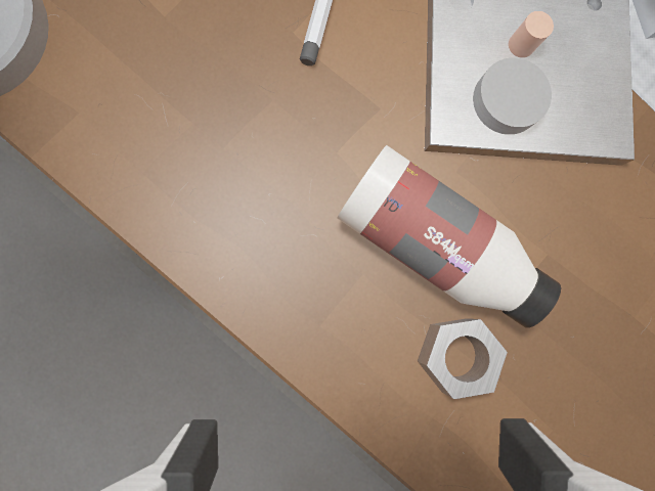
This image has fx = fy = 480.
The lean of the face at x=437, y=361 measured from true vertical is 90°.
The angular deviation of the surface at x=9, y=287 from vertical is 0°.
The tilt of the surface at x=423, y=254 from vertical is 41°.
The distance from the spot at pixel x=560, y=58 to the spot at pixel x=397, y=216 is 0.154 metres.
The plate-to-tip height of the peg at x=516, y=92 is 0.012 metres.
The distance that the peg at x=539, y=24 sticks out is 0.021 metres.
